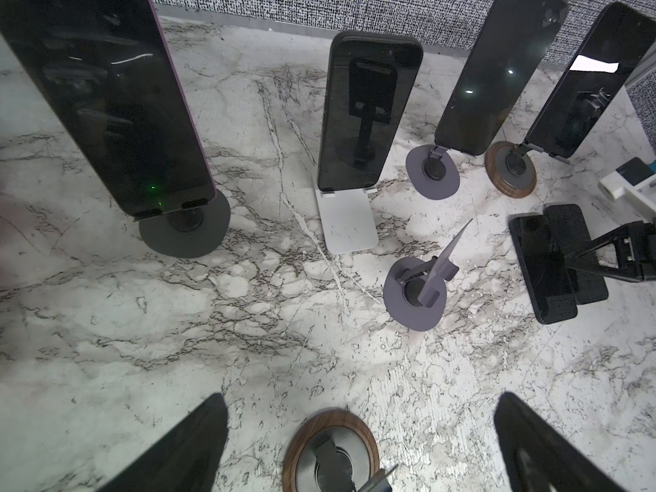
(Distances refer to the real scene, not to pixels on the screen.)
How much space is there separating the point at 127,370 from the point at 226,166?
0.702 feet

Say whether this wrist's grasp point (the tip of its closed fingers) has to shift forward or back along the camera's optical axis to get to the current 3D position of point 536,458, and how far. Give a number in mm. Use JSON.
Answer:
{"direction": "back", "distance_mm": 29}

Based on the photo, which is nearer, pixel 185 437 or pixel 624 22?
pixel 185 437

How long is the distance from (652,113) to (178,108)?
0.92 meters

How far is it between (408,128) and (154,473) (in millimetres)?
430

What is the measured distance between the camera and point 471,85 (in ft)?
0.92

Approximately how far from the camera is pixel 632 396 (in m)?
0.33

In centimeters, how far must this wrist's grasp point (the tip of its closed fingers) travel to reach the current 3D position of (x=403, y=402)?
23.9

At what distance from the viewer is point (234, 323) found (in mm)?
292

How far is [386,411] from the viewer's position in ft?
0.94

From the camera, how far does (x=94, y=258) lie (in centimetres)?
29.2

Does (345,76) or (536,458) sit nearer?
(536,458)

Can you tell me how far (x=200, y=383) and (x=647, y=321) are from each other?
0.63m

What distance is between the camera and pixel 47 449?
0.25 metres

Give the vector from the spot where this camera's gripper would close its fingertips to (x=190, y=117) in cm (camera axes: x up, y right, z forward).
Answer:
(13.9, -10.8, 12.2)

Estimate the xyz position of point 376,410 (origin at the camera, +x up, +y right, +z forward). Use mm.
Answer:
(-165, 53, 286)

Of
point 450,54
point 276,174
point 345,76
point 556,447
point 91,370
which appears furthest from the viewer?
point 450,54

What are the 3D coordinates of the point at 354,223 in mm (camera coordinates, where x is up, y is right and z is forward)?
(25, 35, 336)

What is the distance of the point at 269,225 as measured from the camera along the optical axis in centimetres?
32.7

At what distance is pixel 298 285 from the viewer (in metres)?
0.31

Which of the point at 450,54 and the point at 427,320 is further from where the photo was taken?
the point at 450,54

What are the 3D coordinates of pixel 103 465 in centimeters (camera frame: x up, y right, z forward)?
(-17.0, -18.3, 24.8)

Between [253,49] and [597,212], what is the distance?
595mm

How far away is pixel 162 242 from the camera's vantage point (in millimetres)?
303

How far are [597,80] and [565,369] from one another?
343 millimetres

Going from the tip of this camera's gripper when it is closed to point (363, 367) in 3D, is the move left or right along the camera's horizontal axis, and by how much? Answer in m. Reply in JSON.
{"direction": "right", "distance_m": 0.030}

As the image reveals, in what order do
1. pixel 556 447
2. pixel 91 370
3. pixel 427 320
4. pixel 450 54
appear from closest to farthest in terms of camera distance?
pixel 556 447
pixel 91 370
pixel 427 320
pixel 450 54
